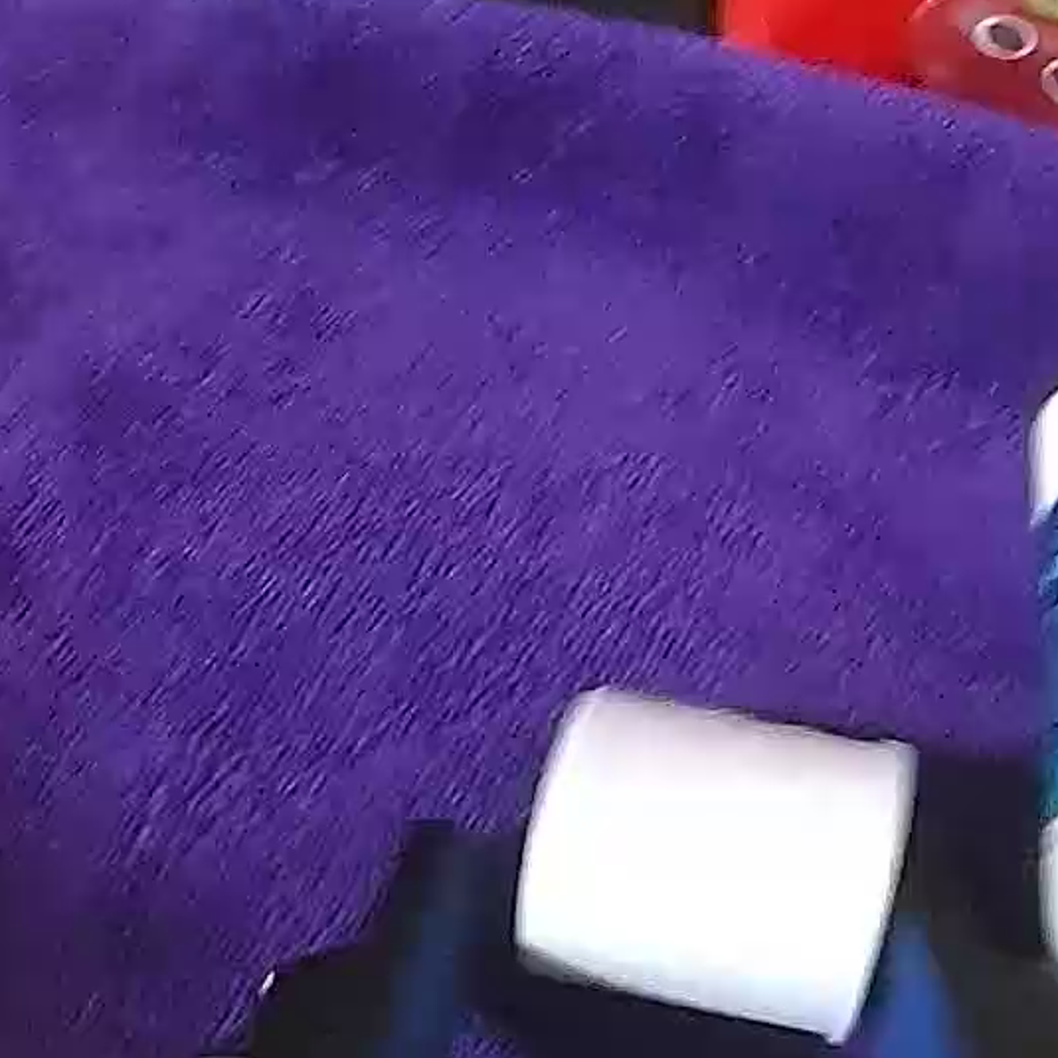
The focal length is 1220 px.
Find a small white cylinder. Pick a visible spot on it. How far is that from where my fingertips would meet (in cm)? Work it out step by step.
Where the fingertips would meet: at (678, 881), depth ≈ 12.9 cm
Small white cylinder: at (714, 886), depth ≈ 10.1 cm
Forward = object depth − fingertip depth = 10.1 − 12.9 = -2.8 cm
Right of the fingertips ≈ 0.3 cm
Down from the fingertips ≈ -0.7 cm
Straight-line distance = √(forward² + right² + down²) = √((-2.8)² + 0.3² + (-0.7)²) = 2.9 cm
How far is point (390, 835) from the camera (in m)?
0.130
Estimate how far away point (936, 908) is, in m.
0.100
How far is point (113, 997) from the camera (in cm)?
12.0
